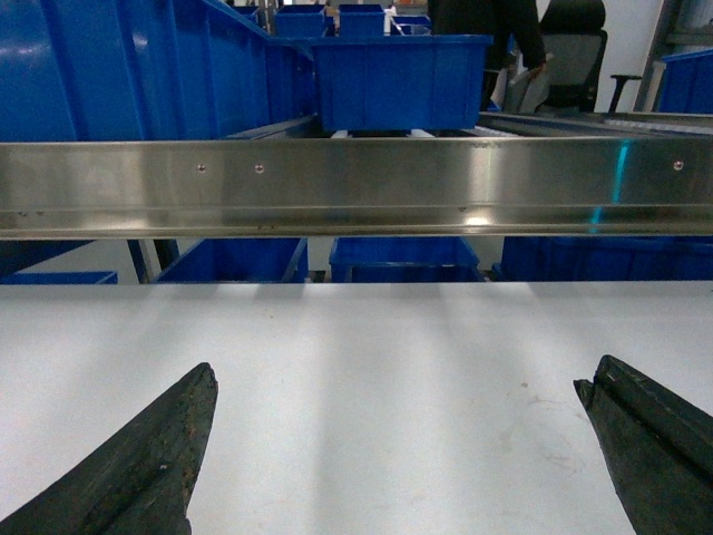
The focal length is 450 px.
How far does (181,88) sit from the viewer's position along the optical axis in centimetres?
45.1

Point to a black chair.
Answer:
(579, 46)

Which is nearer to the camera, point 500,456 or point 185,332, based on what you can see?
point 500,456

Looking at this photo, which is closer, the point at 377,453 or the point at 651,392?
the point at 651,392

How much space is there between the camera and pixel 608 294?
53.1 centimetres

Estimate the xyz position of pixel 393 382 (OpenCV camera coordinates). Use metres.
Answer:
(0.024, 0.094, 0.405)

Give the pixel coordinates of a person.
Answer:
(490, 27)

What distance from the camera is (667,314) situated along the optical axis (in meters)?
0.493

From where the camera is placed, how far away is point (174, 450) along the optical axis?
0.262 ft

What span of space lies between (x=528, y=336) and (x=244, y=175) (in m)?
0.328

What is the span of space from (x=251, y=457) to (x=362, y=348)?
0.152 metres

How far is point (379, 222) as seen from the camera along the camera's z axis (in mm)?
473

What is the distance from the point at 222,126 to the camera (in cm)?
59.3

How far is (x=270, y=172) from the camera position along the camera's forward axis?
1.458 ft

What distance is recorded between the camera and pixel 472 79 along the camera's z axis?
898 millimetres

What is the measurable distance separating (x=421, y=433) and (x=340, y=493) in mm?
81

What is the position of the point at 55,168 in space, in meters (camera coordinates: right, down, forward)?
(-0.301, -0.105, 0.435)

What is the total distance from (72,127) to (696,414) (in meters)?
0.523

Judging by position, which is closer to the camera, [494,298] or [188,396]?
[188,396]
